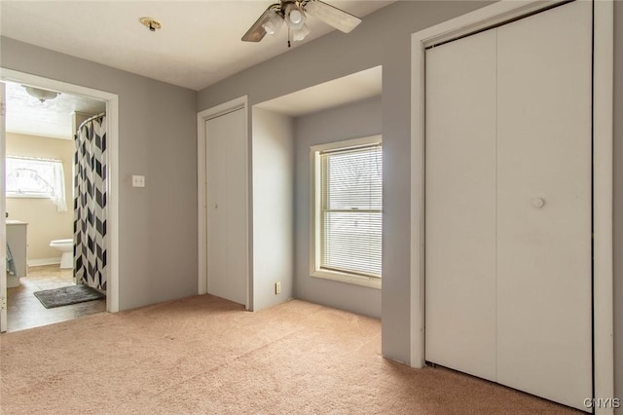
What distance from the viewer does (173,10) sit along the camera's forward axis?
2.31 metres

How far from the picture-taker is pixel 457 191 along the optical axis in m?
2.06

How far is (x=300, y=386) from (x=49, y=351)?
6.39ft

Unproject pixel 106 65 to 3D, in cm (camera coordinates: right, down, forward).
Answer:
(-205, -141, 324)

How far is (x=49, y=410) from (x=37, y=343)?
112cm

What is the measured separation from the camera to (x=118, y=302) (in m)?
3.30

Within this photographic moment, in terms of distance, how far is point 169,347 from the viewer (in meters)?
2.49

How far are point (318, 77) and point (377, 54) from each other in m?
0.55

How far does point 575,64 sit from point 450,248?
118 cm

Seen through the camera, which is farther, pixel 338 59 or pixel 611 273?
pixel 338 59

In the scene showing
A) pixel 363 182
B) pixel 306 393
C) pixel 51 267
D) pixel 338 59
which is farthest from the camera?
pixel 51 267

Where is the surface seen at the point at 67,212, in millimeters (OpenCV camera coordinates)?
(-4726, 104, 6289)

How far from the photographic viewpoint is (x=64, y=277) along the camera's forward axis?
16.3ft

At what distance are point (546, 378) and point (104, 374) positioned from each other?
2.64 m

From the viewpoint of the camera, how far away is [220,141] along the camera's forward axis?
377 centimetres

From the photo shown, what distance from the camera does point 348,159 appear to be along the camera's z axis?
339cm

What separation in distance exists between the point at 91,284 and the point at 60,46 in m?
2.84

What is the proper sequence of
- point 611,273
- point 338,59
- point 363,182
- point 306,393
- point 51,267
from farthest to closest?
point 51,267 > point 363,182 > point 338,59 > point 306,393 > point 611,273

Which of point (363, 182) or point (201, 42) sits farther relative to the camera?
point (363, 182)

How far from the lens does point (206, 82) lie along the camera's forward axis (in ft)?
12.1

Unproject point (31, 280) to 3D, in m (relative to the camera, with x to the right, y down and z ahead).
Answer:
(-4.12, 1.07, 4.78)

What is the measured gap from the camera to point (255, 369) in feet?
7.06
